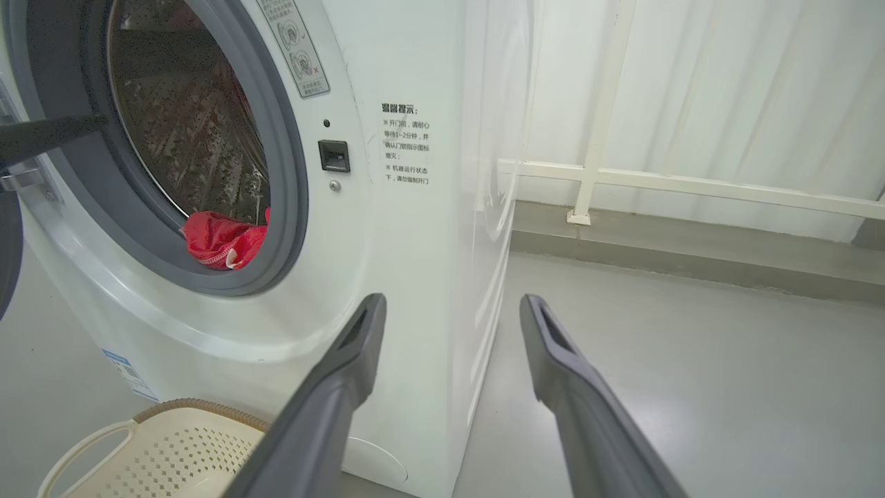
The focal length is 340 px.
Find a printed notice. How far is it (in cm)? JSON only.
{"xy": [406, 147], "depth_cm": 21.0}
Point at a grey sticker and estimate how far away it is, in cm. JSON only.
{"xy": [305, 75], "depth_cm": 22.5}
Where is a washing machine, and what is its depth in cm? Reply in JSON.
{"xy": [327, 111], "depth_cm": 23.3}
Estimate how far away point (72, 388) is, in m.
0.66
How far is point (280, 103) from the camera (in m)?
0.24
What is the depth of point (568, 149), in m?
1.12
